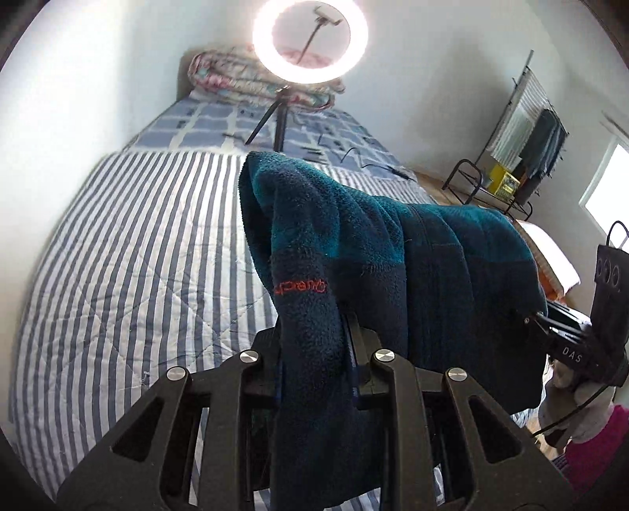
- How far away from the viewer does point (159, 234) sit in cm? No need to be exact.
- Approx. 33 cm
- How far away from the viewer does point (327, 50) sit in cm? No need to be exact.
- Approx. 46 cm
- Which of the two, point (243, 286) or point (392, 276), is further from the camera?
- Point (243, 286)
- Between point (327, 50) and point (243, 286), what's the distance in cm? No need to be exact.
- Approx. 58 cm
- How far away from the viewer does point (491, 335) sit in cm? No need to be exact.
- Approx. 13 cm
